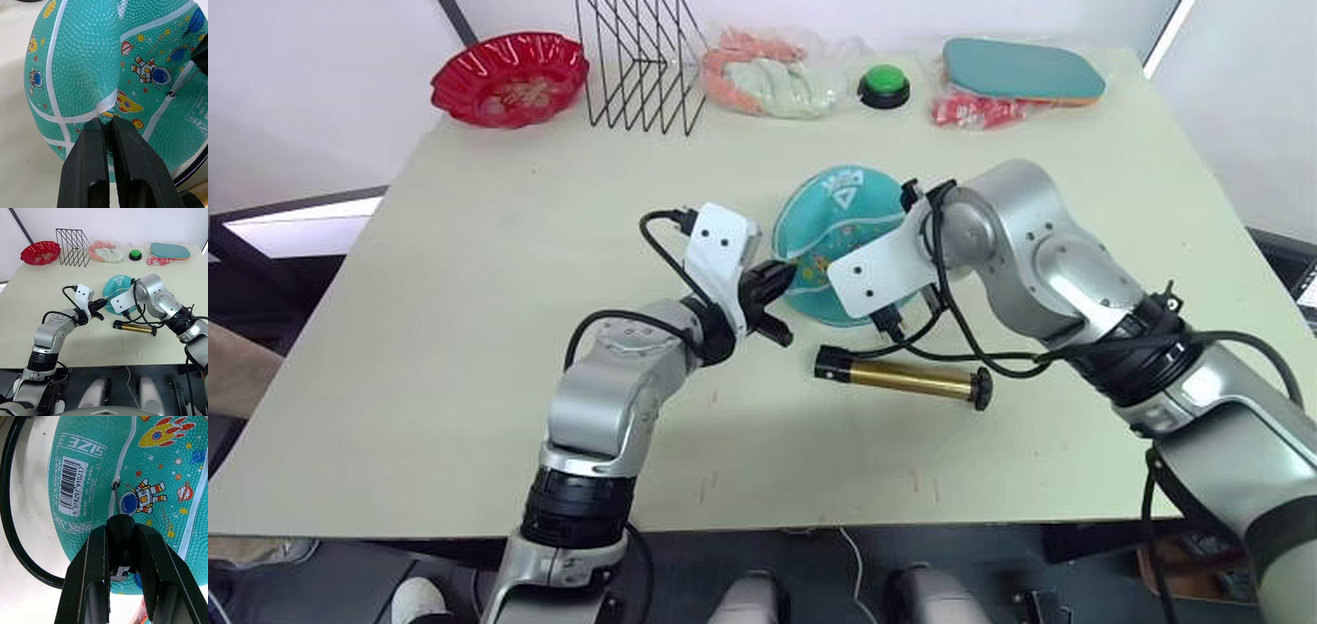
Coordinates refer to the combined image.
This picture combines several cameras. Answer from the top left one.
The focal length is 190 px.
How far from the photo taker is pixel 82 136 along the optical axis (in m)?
0.079

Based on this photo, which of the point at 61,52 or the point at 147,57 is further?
the point at 147,57

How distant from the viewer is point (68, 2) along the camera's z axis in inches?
3.81

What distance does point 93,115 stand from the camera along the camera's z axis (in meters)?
0.098

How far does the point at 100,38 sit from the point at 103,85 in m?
0.024

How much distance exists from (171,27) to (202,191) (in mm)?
144

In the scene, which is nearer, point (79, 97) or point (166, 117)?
point (79, 97)

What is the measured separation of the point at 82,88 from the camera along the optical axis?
0.097 m

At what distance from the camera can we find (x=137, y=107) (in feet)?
0.554

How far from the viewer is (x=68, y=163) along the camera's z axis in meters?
0.066

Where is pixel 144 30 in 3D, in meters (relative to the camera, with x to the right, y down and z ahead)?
(0.033, -0.059, 0.154)

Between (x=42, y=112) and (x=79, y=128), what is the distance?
26mm

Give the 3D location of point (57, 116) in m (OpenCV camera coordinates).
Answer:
(-0.027, 0.007, 0.108)

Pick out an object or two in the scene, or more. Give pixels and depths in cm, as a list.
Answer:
- ball (82,61): 9.4 cm

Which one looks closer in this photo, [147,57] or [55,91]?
[55,91]

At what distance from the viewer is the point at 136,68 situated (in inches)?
6.67

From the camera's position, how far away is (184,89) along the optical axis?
0.168 metres

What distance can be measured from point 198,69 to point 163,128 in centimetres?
5.8
